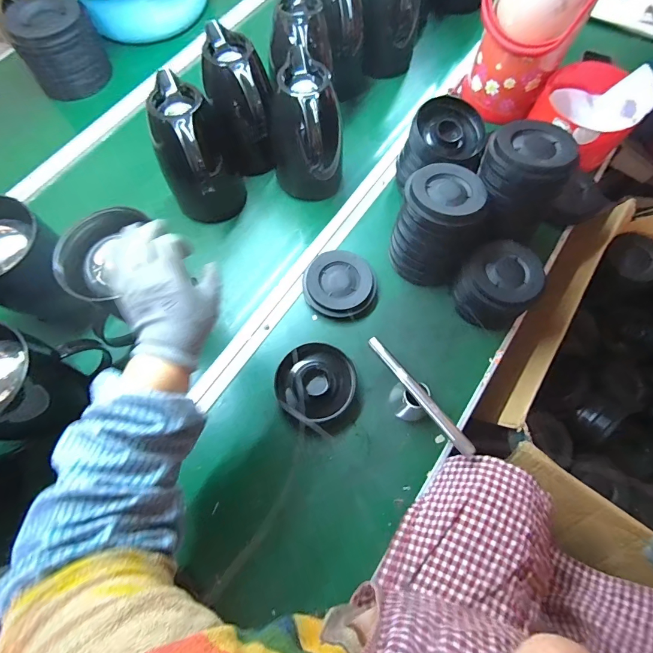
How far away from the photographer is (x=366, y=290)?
1.991 feet

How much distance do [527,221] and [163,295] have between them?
57.3 cm

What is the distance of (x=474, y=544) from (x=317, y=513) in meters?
0.210

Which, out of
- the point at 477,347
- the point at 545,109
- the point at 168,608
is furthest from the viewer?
the point at 545,109

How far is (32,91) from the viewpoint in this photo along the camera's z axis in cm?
83.1

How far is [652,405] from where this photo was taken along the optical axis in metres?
0.752

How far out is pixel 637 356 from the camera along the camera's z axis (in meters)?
0.780

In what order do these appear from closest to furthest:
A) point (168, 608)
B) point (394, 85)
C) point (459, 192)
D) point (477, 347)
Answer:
point (168, 608), point (459, 192), point (477, 347), point (394, 85)

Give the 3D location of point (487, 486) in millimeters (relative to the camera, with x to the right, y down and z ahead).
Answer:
(202, 201, 458)

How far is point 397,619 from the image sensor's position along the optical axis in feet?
0.946

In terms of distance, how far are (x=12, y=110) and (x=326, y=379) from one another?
3.086ft

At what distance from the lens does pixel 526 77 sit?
2.250 feet

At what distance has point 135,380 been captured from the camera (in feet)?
1.079

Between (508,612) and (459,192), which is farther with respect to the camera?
(459,192)

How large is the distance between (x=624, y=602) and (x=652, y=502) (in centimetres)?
32.8

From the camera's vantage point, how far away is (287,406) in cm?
55.1

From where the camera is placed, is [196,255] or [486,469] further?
[196,255]

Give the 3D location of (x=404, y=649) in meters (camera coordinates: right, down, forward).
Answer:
(0.053, 0.218, 0.246)

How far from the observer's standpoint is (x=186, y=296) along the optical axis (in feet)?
1.185

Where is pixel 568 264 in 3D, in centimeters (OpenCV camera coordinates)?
(45.8, -11.7, 69.2)

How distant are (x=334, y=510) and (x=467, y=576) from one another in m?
0.187

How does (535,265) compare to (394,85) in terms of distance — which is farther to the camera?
(394,85)

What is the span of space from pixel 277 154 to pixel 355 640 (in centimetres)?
66.1
